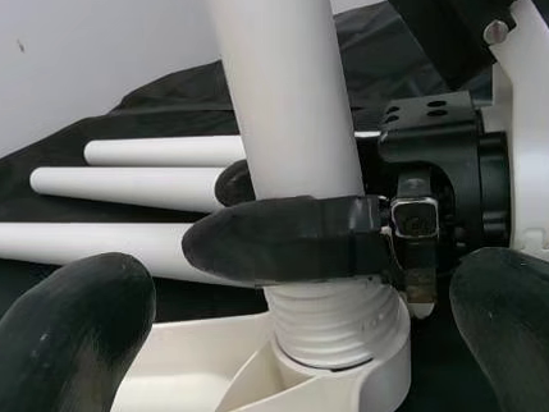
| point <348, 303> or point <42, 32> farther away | point <42, 32> |
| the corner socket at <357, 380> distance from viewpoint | 0.194 m |
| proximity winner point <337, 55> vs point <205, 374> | point <337, 55> |
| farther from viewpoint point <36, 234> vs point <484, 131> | point <36, 234> |
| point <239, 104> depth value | 0.175 m |
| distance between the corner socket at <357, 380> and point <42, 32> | 0.641 m |
